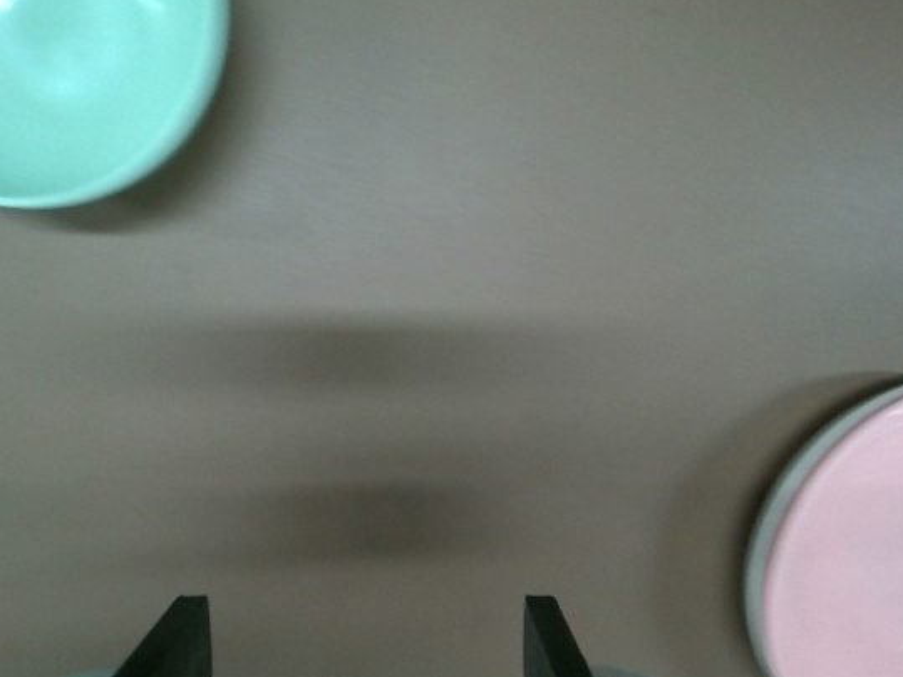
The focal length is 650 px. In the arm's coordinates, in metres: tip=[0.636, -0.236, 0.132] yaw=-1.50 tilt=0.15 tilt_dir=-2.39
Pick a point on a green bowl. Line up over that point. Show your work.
Green bowl: at (30, 86)
Where the gripper would land: (355, 447)
Gap right in the picture: about -0.121 m
Gap up in the picture: about 0.155 m
Picture right, in the arm's axes = (cos(yaw), sin(yaw)) = (cos(-1.50), sin(-1.50)) = (0.071, -0.997)
Picture up, in the arm's axes = (-sin(yaw), cos(yaw)) = (0.997, 0.071)
Move = gap right * picture right + gap up * picture up = -0.121 * (0.071, -0.997) + 0.155 * (0.997, 0.071) = (0.146, 0.132) m
New position = tip + move = (0.636, -0.236) + (0.146, 0.132) = (0.782, -0.104) m
Length of the move = sqrt(0.146^2 + 0.132^2) = 0.197 m
Lined up before the move (within 0.02 m)? 0.197 >= 0.02, so no
